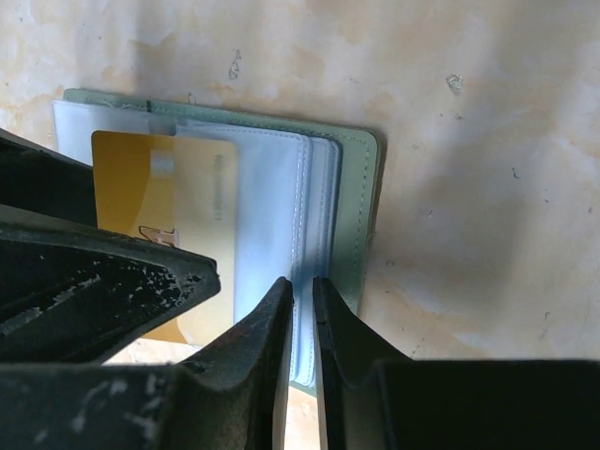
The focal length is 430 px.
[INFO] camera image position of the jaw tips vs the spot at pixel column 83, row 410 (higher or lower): Higher.
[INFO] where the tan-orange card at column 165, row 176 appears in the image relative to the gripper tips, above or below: Above.
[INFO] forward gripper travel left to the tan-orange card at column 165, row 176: 4 centimeters.
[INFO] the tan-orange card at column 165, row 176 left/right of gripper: Left.
